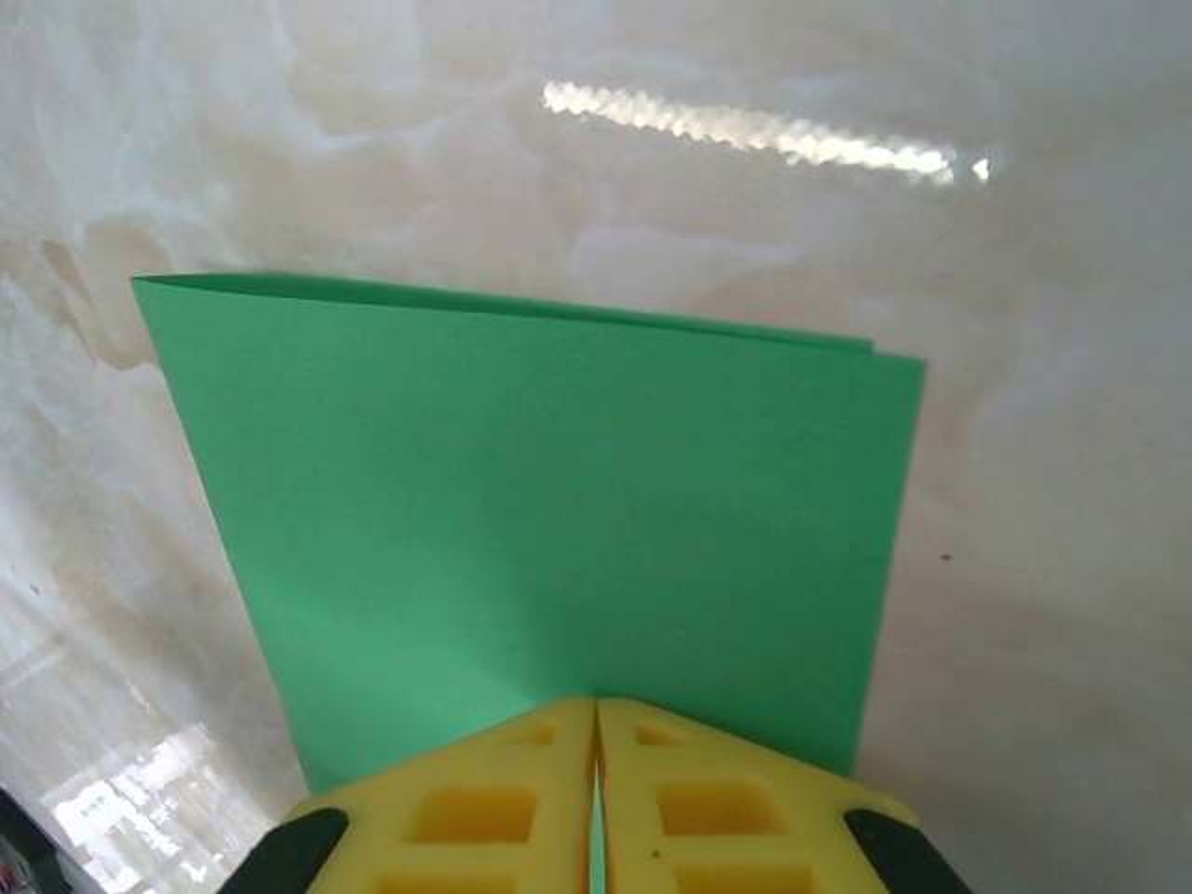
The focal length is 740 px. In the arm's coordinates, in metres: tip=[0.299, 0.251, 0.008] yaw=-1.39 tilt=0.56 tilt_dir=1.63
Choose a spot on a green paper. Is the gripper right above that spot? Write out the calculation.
Green paper: at (494, 507)
Spot straight below the gripper: (601, 731)
Error right in the image ≈ -0.013 m
Error up in the image ≈ 0.030 m
Image right, in the arm's axes = (cos(yaw), sin(yaw)) = (cos(-1.39), sin(-1.39)) = (0.180, -0.984)
Image up, in the arm's axes = (-sin(yaw), cos(yaw)) = (0.984, 0.180)
Move = error right × image right + error up × image up = -0.013 × (0.180, -0.984) + 0.030 × (0.984, 0.180) = (0.027, 0.018) m
New position = tip + move = (0.299, 0.251) + (0.027, 0.018) = (0.326, 0.269) m
Length of the move = √(0.027² + 0.018²) = 0.032 m
Lined up (within 0.02 m)? 0.032 ≥ 0.02, so no
